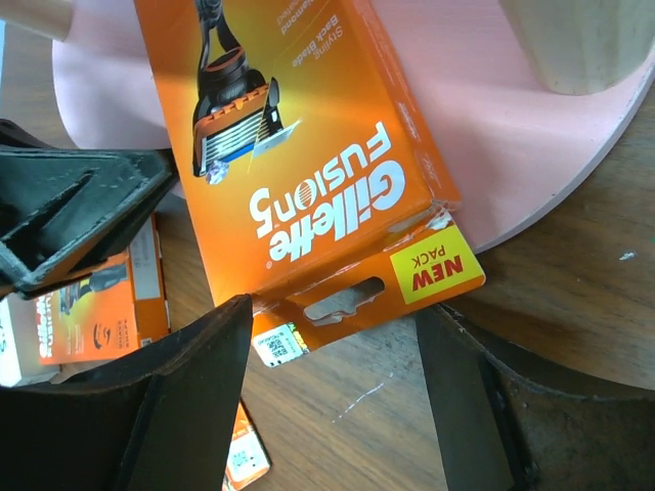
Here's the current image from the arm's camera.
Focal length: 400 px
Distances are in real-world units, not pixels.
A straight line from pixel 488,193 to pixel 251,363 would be 0.163 m long.
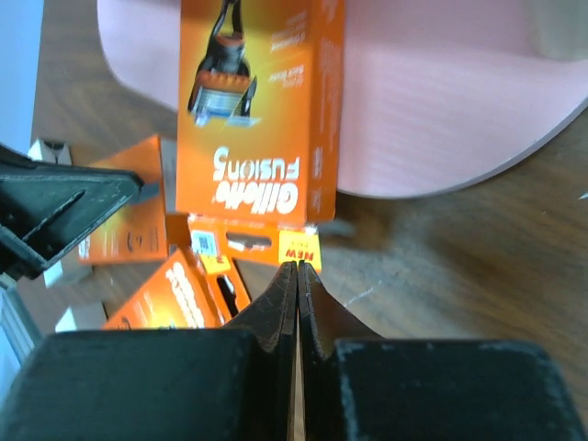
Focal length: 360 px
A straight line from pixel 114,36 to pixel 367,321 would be 0.321 m long.
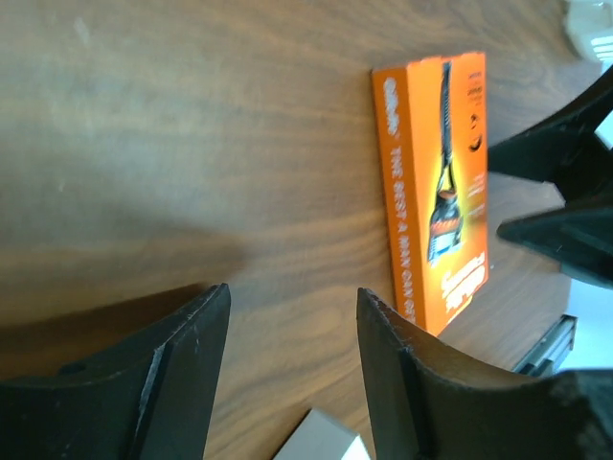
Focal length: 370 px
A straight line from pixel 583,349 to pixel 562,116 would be 0.691 m long.
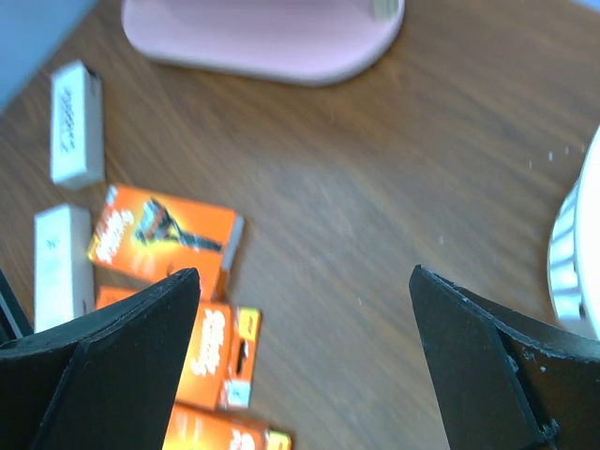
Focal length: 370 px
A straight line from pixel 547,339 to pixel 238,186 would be 0.389 m long.
